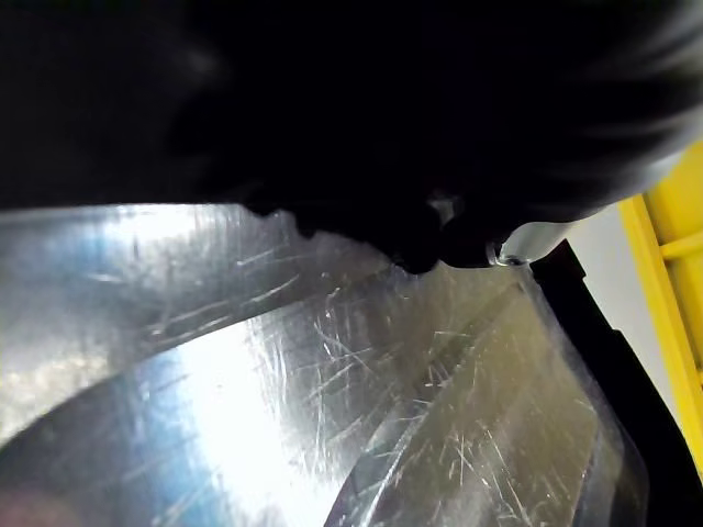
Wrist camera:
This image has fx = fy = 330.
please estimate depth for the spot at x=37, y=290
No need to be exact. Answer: 9 centimeters
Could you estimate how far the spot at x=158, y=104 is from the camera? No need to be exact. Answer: 10 centimeters
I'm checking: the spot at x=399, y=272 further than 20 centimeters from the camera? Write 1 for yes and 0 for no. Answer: 0
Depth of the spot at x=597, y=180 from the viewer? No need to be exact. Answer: 8 centimeters
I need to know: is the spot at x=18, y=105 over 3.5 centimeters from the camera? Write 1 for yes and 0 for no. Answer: 1
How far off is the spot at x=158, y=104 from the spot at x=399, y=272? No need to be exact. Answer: 9 centimeters
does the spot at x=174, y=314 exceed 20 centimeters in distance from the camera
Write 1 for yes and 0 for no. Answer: 0
